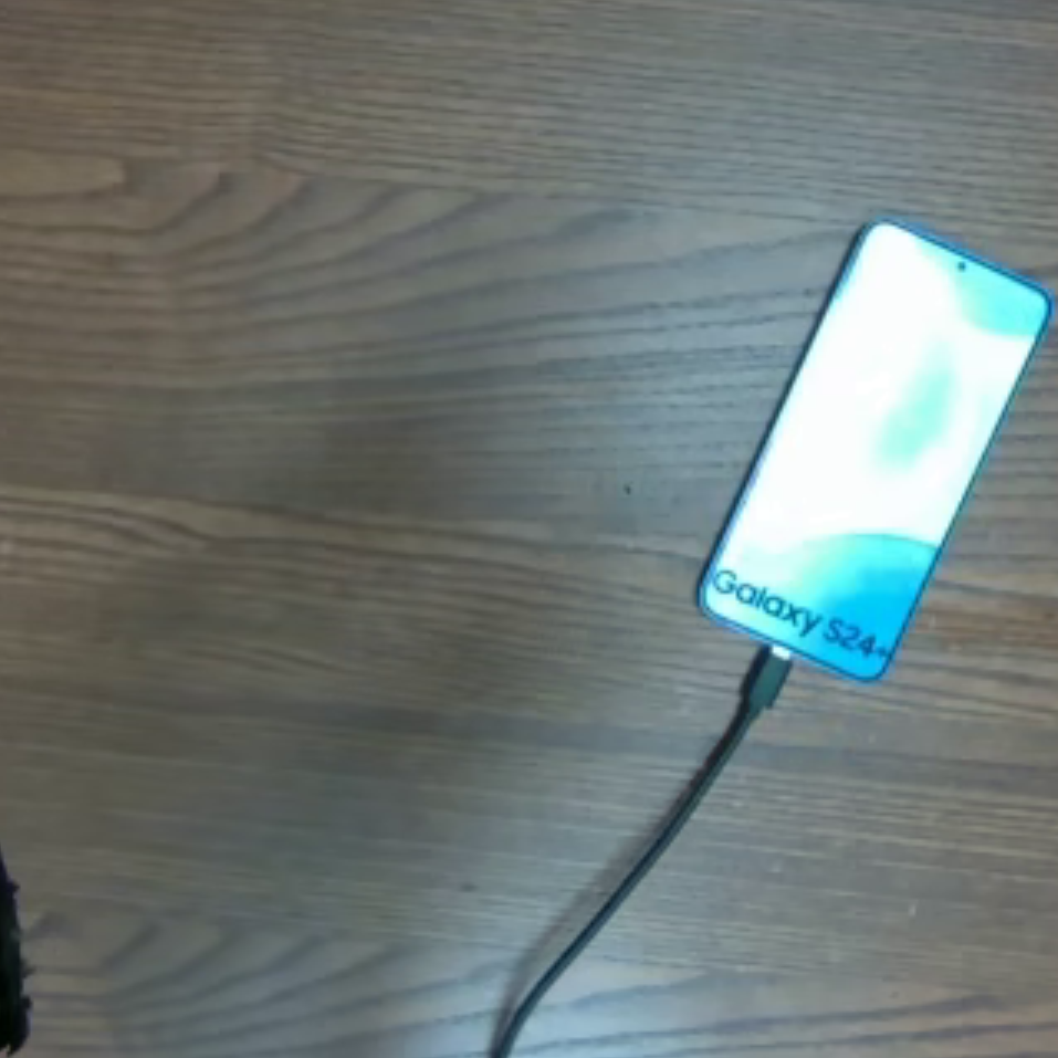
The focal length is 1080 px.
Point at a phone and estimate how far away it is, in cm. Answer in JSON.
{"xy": [910, 376], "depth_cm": 39.0}
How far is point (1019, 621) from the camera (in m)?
0.404
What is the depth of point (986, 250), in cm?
39.6
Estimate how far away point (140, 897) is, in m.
0.409
